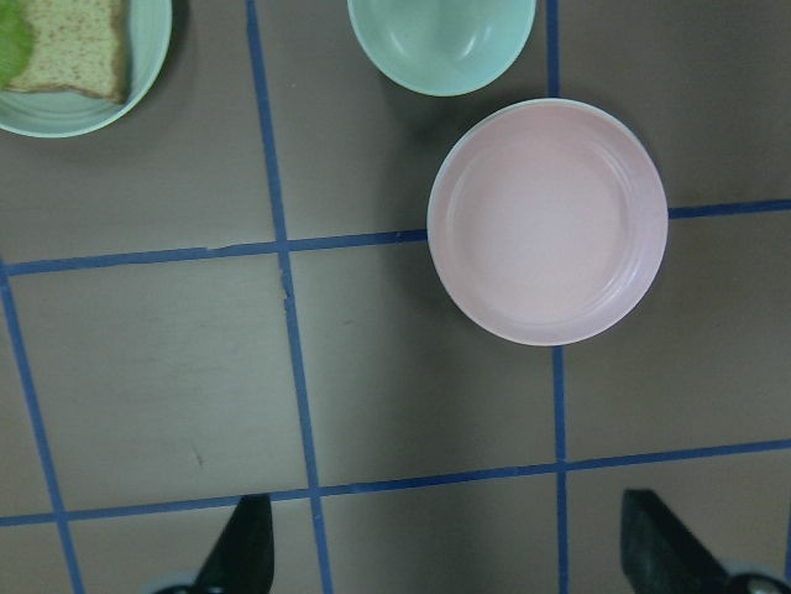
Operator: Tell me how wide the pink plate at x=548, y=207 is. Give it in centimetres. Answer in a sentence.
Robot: The true width of the pink plate at x=548, y=207 is 20.5cm.
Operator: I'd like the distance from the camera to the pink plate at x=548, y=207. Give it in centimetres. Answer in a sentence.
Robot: The range from the camera to the pink plate at x=548, y=207 is 50.4cm.
